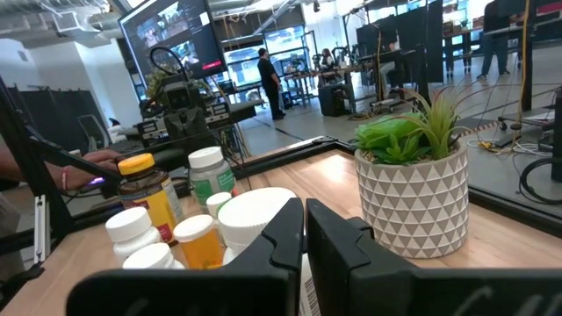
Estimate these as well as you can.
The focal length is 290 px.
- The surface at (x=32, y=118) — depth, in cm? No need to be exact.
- roughly 404 cm
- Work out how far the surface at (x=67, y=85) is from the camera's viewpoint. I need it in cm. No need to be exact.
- roughly 475 cm
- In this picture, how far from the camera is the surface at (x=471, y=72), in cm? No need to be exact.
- roughly 448 cm
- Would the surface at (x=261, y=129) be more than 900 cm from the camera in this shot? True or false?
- false
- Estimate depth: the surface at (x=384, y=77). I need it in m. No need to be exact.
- roughly 4.91 m
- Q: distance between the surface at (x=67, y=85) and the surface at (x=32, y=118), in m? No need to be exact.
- roughly 0.98 m
